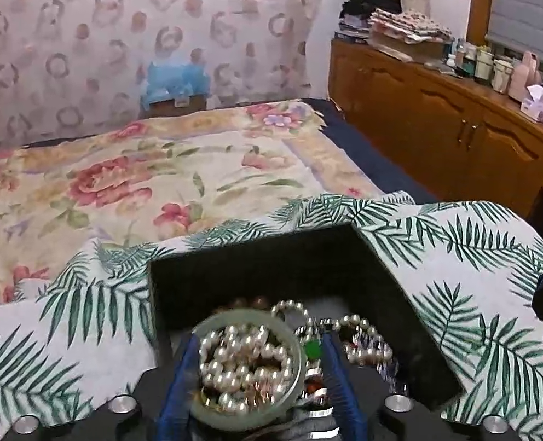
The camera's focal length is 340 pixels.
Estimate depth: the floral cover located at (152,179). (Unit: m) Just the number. 0.908
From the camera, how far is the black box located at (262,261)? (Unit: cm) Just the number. 20.1
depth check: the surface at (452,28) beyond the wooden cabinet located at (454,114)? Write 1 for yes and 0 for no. 1
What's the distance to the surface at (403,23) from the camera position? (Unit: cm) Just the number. 136.3
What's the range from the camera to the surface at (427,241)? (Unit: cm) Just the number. 29.0
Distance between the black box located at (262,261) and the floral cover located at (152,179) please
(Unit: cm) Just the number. 79.2
